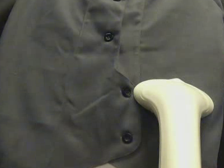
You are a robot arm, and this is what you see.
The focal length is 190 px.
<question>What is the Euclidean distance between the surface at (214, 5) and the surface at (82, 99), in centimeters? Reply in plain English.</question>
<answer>The actual distance between the surface at (214, 5) and the surface at (82, 99) is close to 36.1 centimeters.</answer>
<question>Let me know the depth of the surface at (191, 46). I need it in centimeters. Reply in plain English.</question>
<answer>In camera coordinates, the surface at (191, 46) has a depth of 31.6 centimeters.</answer>
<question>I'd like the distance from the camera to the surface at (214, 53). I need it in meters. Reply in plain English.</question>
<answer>The surface at (214, 53) sits 0.306 meters from the camera.</answer>
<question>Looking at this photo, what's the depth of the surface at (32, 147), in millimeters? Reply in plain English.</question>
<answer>From the lens, the surface at (32, 147) is about 268 millimeters away.</answer>
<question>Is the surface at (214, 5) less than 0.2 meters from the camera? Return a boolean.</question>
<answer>false</answer>
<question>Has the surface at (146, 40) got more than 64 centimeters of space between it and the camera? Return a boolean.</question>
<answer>false</answer>
